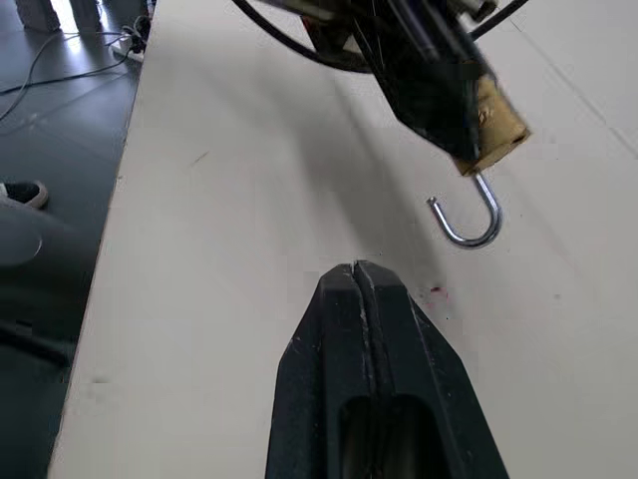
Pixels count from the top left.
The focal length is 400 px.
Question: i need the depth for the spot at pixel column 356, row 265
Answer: 9.1 centimetres

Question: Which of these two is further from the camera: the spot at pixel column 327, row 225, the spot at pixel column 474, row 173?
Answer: the spot at pixel column 327, row 225

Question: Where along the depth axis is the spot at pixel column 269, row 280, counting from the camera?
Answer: 19.0 centimetres

